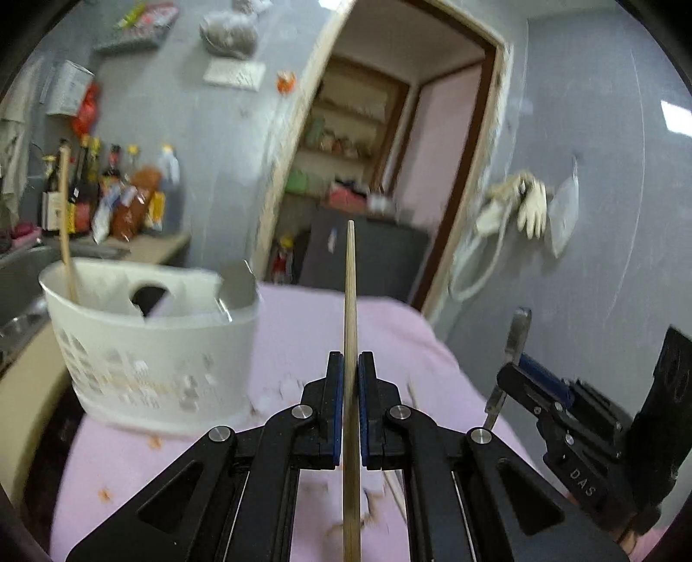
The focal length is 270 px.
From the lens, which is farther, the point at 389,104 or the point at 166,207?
the point at 389,104

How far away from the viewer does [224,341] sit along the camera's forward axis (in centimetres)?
15.4

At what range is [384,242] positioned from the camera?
4.159ft

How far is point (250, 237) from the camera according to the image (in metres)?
0.739

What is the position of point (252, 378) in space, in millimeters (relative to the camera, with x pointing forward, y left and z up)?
(266, 104, -94)

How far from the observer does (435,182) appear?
4.478 ft

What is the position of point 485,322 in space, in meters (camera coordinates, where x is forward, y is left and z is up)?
(0.916, -0.528, -0.119)

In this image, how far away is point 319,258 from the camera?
1408mm

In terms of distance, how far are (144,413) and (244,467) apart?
0.159 metres

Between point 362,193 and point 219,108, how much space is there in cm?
139.0

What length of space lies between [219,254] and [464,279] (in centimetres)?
90.7

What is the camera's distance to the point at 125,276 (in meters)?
0.161

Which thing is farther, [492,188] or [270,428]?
[492,188]

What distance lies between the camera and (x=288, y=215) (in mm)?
1985

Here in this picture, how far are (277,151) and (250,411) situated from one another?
0.677 metres

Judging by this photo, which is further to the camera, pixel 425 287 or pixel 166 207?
pixel 425 287

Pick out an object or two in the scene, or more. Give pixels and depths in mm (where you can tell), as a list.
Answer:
- white perforated utensil basket [160, 346]: 130 mm
- sink [22, 277]
- wooden chopstick [351, 303]: 142 mm
- pink cloth [368, 320]: 469 mm
- peeler [515, 342]

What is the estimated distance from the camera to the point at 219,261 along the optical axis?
73.2 cm
